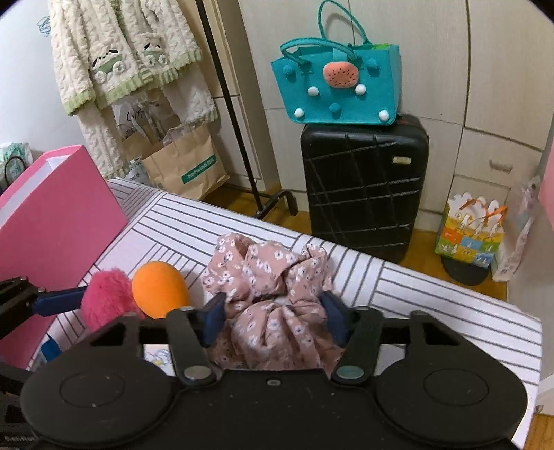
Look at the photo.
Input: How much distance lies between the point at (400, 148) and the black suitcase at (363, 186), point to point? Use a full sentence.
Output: The point at (400, 148) and the black suitcase at (363, 186) sit about 154mm from each other.
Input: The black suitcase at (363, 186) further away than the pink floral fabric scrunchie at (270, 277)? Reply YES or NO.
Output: YES
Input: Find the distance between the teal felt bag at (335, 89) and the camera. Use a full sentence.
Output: The z-distance from the camera to the teal felt bag at (335, 89) is 529mm.
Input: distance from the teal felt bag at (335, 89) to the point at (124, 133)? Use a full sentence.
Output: The real-world distance between the teal felt bag at (335, 89) and the point at (124, 133) is approximately 1149mm.
